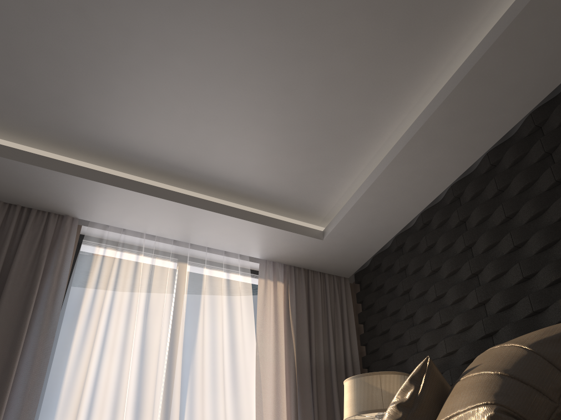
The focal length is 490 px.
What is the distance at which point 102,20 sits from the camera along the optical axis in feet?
8.32

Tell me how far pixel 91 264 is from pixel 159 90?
4.90 ft

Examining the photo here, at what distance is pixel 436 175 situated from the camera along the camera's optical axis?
131 inches

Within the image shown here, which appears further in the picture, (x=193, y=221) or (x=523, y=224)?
(x=193, y=221)

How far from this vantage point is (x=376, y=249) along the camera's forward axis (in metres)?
4.26

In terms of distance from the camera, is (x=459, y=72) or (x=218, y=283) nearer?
(x=459, y=72)

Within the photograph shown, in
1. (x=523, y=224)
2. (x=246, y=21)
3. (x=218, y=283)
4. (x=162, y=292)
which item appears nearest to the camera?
(x=246, y=21)

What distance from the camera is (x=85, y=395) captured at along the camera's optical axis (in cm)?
334

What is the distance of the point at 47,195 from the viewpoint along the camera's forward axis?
355 centimetres

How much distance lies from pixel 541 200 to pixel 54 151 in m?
3.08

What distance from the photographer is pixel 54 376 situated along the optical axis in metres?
3.27

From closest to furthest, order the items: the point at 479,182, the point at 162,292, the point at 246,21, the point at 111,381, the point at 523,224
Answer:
1. the point at 246,21
2. the point at 523,224
3. the point at 479,182
4. the point at 111,381
5. the point at 162,292

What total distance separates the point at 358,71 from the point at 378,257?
1.99 m

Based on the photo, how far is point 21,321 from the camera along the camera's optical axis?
10.7ft

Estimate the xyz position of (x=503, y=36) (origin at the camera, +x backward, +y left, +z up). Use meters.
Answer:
(-2.32, -1.11, 0.87)

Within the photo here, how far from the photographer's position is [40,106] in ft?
10.1

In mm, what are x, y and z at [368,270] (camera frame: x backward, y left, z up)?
(-4496, -816, -567)

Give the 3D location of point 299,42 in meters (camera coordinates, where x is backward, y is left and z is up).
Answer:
(-2.61, -0.11, 0.90)

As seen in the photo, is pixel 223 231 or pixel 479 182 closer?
pixel 479 182

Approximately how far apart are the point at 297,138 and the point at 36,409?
2286 mm

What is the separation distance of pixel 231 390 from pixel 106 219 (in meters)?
1.59

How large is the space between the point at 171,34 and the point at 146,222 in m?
1.67

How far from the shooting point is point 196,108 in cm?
305
